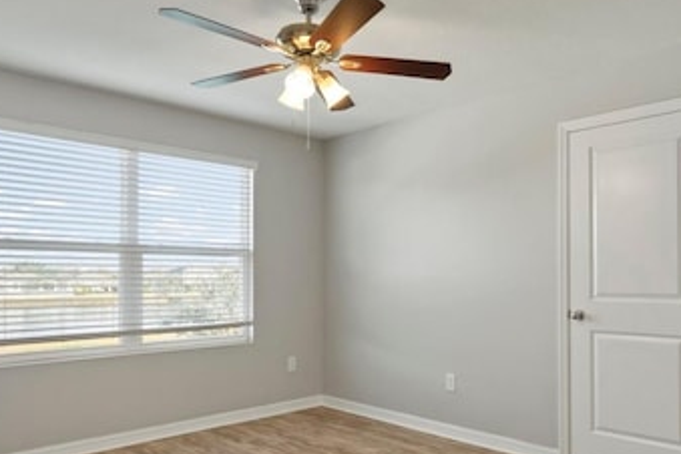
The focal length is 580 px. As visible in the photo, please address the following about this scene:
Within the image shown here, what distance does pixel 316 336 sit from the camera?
5371 millimetres

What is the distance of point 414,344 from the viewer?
4.51 m

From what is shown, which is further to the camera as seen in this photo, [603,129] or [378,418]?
[378,418]

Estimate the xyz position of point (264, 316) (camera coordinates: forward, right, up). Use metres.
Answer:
(5.07, -0.63, -0.79)

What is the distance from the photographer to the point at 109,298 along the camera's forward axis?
4300 mm

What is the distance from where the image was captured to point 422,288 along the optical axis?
450cm

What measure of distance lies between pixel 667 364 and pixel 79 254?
150 inches

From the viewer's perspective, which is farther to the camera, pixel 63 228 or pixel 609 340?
pixel 63 228

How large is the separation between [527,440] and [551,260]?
4.01 feet

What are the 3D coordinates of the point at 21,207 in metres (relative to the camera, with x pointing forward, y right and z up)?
(4.00, -1.98, 0.09)

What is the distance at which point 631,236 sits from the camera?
316 cm

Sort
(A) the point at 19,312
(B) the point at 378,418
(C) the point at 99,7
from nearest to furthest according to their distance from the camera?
(C) the point at 99,7 → (A) the point at 19,312 → (B) the point at 378,418

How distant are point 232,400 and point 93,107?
7.93ft

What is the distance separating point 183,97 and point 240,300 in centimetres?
165

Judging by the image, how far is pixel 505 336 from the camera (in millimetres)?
3832

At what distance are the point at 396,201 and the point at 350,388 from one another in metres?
1.72

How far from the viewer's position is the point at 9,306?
3.91 metres

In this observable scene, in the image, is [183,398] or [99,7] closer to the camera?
[99,7]

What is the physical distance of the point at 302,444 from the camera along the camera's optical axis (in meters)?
4.05

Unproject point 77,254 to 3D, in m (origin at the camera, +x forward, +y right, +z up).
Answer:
(4.18, -1.74, -0.21)

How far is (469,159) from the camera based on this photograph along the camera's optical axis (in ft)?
13.8

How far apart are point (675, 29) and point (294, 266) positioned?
351 cm

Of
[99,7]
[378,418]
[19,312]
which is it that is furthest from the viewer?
[378,418]
